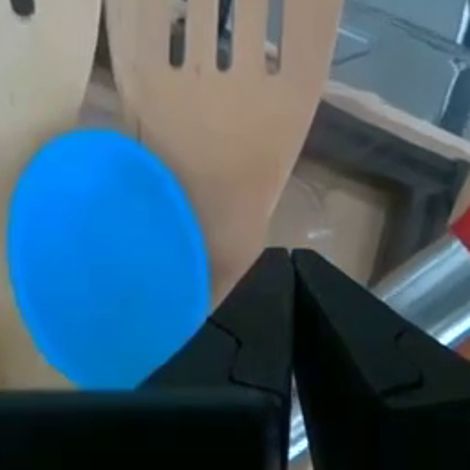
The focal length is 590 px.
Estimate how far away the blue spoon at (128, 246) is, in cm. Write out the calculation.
Physical span: about 4.4 cm
Endpoints: (14, 296), (196, 218)
Span in the image = sqrt((196 - 14)^2 + (296 - 218)^2) = 198 px
Distance from the camera = focal length * physical span / span in the image = 590 * 4.4 / 198 = 13.1 cm
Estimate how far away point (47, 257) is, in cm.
12.9
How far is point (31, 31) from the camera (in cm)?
13.5
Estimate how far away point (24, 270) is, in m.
0.13
